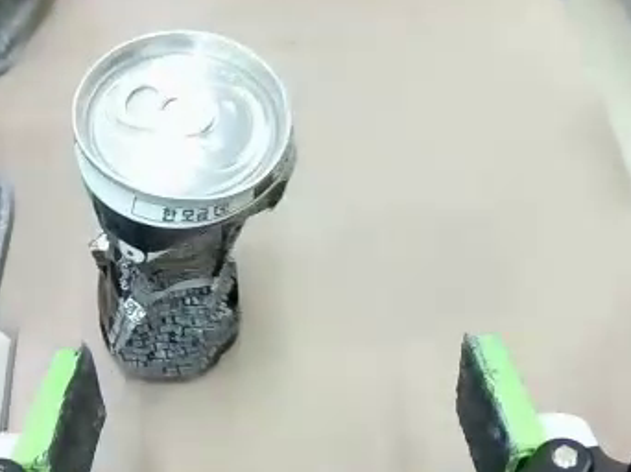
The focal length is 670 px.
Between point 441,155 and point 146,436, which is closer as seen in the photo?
point 146,436

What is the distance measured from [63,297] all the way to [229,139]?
14.4 cm

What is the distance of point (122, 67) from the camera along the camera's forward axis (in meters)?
0.161

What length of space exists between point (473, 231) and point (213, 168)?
183 millimetres

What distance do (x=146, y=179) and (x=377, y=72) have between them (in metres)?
0.230

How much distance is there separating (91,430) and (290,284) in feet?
0.518

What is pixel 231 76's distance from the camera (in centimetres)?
16.4

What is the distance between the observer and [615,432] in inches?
10.29

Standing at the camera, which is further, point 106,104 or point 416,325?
point 416,325

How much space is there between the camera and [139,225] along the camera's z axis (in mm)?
149

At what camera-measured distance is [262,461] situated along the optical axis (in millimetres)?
240

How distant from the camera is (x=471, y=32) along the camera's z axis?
38.1 cm

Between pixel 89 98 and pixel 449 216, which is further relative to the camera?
pixel 449 216

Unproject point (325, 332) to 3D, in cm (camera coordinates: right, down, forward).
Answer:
(0.4, 3.9, 27.1)

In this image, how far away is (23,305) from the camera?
0.258m

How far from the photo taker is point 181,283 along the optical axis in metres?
0.206

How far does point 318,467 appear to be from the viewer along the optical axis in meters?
0.242

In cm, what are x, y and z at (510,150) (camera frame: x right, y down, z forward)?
(10.1, -4.3, 33.5)

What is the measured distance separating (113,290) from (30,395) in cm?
6.6

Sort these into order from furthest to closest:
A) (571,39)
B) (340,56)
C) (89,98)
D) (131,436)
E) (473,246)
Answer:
(571,39), (340,56), (473,246), (131,436), (89,98)

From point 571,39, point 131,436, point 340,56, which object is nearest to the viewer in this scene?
point 131,436

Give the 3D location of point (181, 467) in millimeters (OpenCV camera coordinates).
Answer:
(-48, 86, 235)

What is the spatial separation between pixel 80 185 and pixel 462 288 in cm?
17.7
